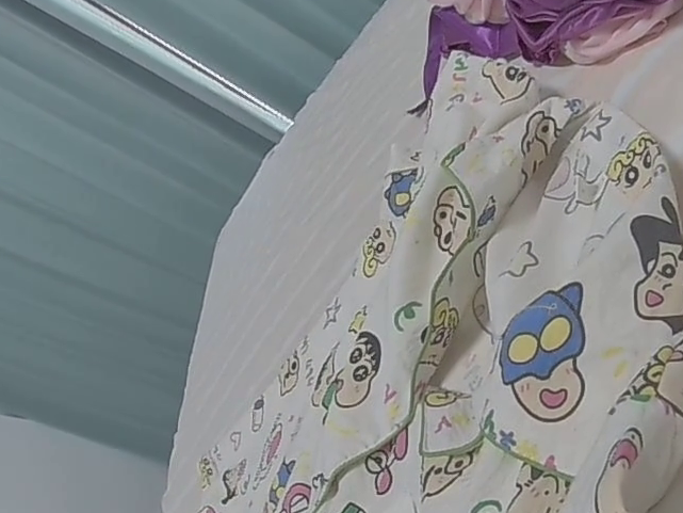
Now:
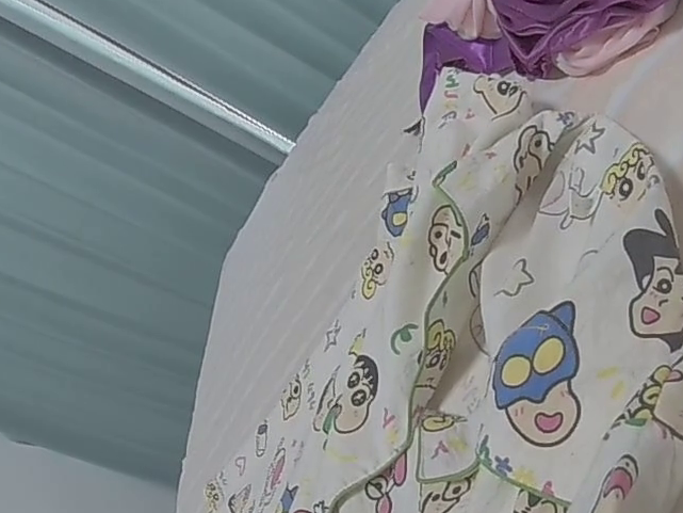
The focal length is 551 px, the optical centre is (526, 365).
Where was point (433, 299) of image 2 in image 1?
[438, 277]
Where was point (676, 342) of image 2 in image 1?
[678, 325]
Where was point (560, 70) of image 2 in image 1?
[568, 58]
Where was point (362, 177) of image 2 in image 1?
[364, 156]
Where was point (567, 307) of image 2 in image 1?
[574, 288]
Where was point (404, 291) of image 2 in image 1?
[408, 270]
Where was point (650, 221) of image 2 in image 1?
[656, 208]
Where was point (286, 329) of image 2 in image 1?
[284, 305]
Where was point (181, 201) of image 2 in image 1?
[177, 176]
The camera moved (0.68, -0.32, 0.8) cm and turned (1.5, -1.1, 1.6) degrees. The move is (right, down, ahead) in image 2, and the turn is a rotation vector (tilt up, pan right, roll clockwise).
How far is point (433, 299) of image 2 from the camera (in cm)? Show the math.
Same point in image 1: (438, 277)
Lens distortion: small
Without the rotation = (438, 277) rotated by (-1.5, 1.1, -1.6) degrees = (447, 294)
Disparity in x = 447 - 433 = 14 px
Pixels from centre = 447 - 526 = -79 px
Depth = (focal length × move right - pixels from centre × move ahead) / disparity = (551 × 0.68 - (-79) × 0.8) / 14 = (374.68 - (-63.2)) / 14 = 437.88 / 14 = 31.3 cm
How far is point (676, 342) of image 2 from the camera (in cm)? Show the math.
Same point in image 1: (678, 325)
Lens distortion: small
Without the rotation = (678, 325) rotated by (-1.5, 1.1, -1.6) degrees = (688, 335)
Disparity in x = 688 - 676 = 12 px
Pixels from centre = 688 - 526 = 162 px
Depth = (focal length × move right - pixels from centre × move ahead) / disparity = (551 × 0.68 - 162 × 0.8) / 12 = (374.68 - 129.6) / 12 = 245.08 / 12 = 20.4 cm
